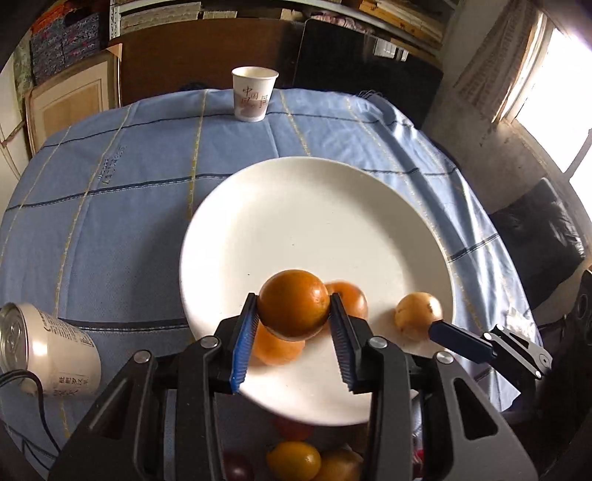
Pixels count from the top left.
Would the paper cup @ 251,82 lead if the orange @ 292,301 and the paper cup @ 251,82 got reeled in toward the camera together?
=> no
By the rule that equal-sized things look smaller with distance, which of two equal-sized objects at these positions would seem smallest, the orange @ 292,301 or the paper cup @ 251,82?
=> the paper cup
